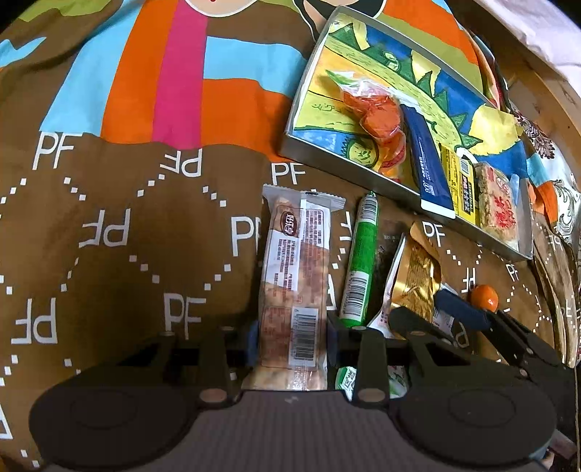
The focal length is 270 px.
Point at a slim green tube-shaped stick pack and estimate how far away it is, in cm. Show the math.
Location: (359, 261)
Opposite edges: (349, 257), (375, 261)
Apparent size = sqrt((375 - 349)^2 + (261 - 257)^2) = 26 px
True size: about 2.0 cm
Distance = focal length * true size / apparent size = 270 * 2.0 / 26 = 20.8 cm
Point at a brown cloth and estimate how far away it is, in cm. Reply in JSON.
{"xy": [120, 254], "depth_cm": 12.5}
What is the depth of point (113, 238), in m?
0.126
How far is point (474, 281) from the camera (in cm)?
24.5
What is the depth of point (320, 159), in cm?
20.6
